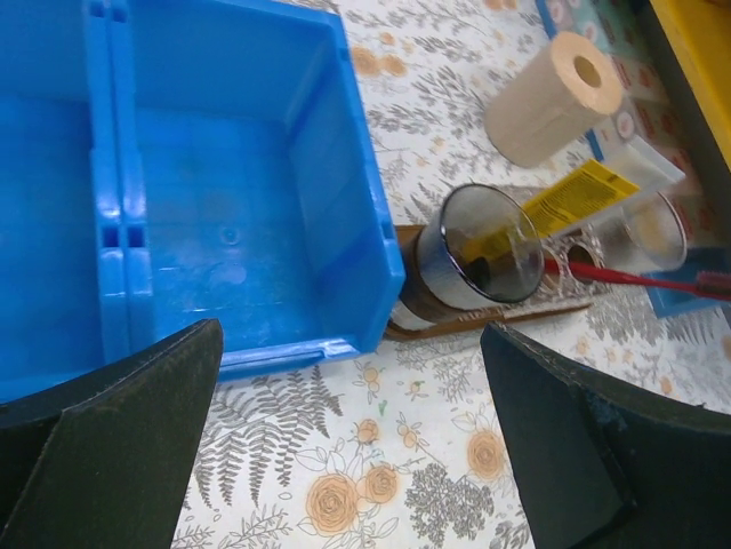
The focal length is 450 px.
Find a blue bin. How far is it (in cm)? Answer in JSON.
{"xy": [257, 228], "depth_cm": 36.2}
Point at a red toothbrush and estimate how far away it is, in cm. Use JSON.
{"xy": [712, 285], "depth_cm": 30.6}
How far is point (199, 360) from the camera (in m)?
0.13
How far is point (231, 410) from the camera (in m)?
0.31
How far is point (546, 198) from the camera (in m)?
0.32
